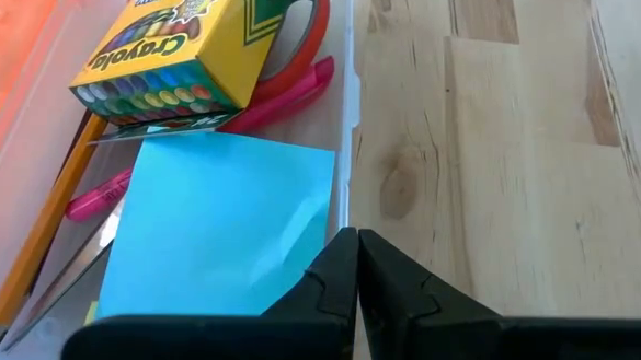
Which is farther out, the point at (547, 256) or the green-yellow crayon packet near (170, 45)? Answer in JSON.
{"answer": "point at (547, 256)"}
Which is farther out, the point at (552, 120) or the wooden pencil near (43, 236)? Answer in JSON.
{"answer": "point at (552, 120)"}
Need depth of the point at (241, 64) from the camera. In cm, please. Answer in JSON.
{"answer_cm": 13}
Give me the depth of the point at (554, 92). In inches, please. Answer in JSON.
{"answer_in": 7}
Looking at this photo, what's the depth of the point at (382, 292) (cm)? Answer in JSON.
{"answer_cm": 7}
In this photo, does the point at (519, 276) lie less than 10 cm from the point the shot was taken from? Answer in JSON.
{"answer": false}
